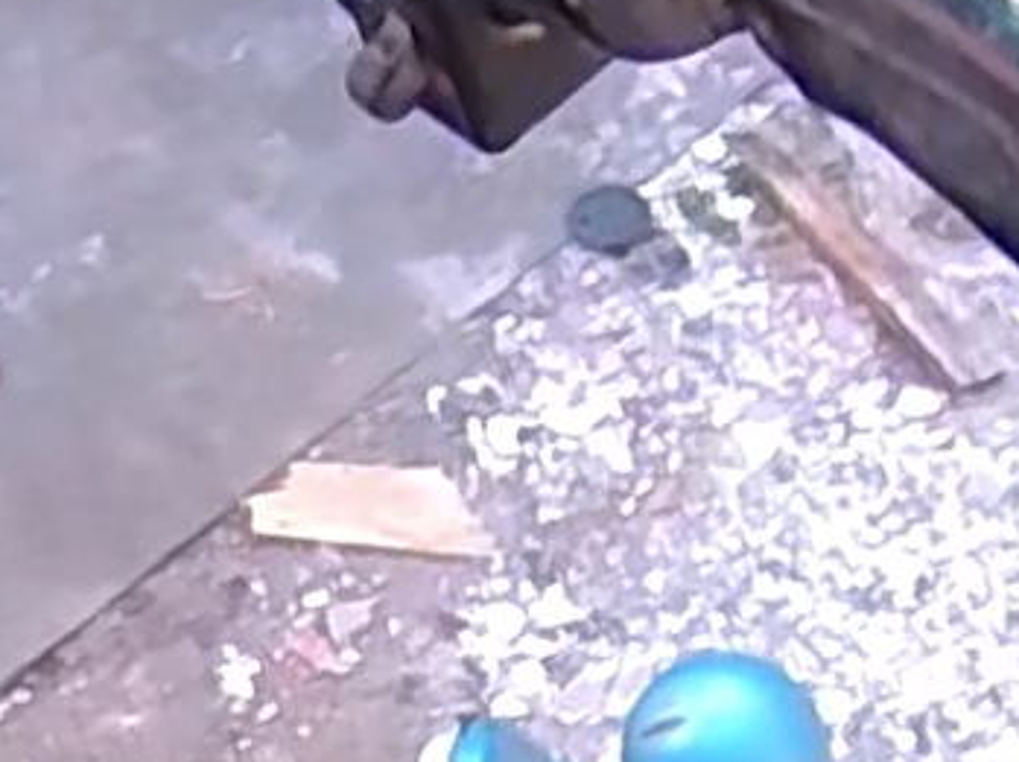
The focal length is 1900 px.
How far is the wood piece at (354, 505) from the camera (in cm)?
126.3
